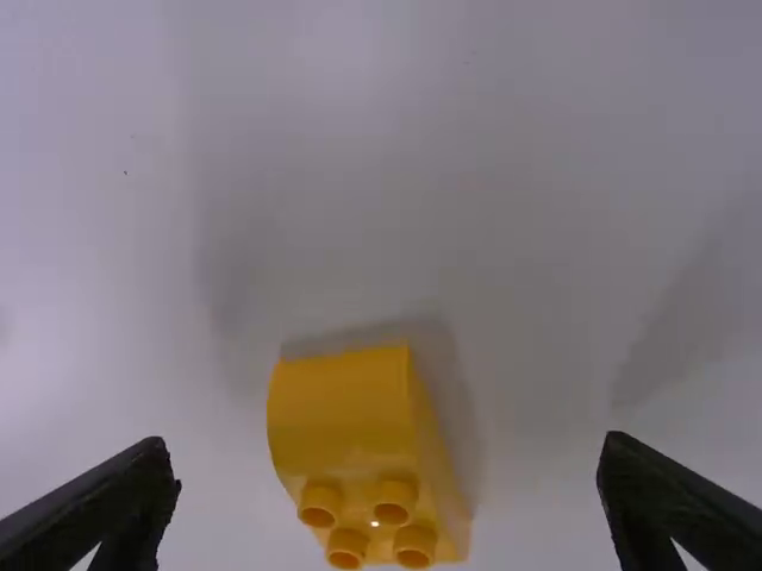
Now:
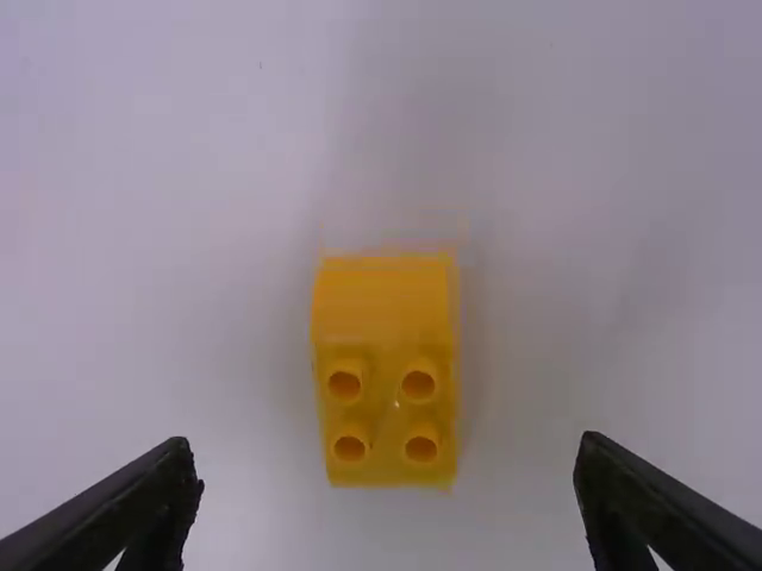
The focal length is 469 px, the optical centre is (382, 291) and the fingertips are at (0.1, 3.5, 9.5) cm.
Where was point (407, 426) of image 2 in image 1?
[393, 540]
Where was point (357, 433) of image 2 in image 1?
[346, 549]
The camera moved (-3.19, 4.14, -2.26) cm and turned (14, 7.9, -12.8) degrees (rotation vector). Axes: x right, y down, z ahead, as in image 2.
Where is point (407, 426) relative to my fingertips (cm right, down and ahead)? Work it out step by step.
Same point in image 1: (393, 540)
Lens distortion: small
Corrected for the turn = (393, 540) rotated by (-14, -7.9, 12.8) degrees = (242, 705)
Disparity in y = 705 - 426 = 279 px
Pixels from centre = 705 - 291 = 414 px
Depth = (focal length × move down - pixels from centre × move ahead) / disparity = (469 × 4.14 - 414 × (-2.26)) / 279 = (1941.66 - (-935.64)) / 279 = 2877.3 / 279 = 10.3 cm
Right of the camera = (x - centre x) × depth / focal length = (407 - 382) × 10.3 / 469 = 0.5 cm
Down from the camera = (y - centre y) × depth / focal length = (426 - 291) × 10.3 / 469 = 3.0 cm
Offset = (right, down, depth) - fingertips = (0.5, 3.0, 10.3) - (0.1, 3.5, 9.5) = (0.4, -0.5, 0.8) cm
Between the fingers? maybe
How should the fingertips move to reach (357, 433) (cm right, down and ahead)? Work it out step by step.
Same point in image 1: (346, 549)
Lens distortion: small
Corrected for the turn = (346, 549) rotated by (-14, -7.9, 12.8) degrees = (182, 710)
Disparity in y = 710 - 433 = 277 px
Pixels from centre = 710 - 291 = 419 px
Depth = (focal length × move down - pixels from centre × move ahead) / disparity = (469 × 4.14 - 419 × (-2.26)) / 277 = (1941.66 - (-946.94)) / 277 = 2888.6 / 277 = 10.4 cm
Right of the camera = (x - centre x) × depth / focal length = (357 - 382) × 10.4 / 469 = -0.6 cm
Down from the camera = (y - centre y) × depth / focal length = (433 - 291) × 10.4 / 469 = 3.1 cm
Offset = (right, down, depth) - fingertips = (-0.6, 3.1, 10.4) - (0.1, 3.5, 9.5) = (-0.7, -0.4, 0.9) cm
Between the fingers? maybe
